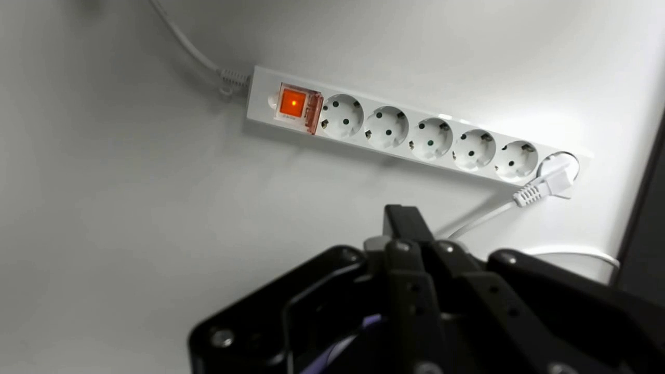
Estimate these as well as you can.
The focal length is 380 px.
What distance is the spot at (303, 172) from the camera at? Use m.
Roughly 0.403m.
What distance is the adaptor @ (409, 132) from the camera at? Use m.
Roughly 0.349m.
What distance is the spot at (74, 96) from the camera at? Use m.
Roughly 0.372m.
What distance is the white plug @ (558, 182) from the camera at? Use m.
Roughly 0.350m.
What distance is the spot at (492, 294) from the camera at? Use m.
Roughly 0.095m.
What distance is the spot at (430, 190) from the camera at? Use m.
Roughly 0.412m.
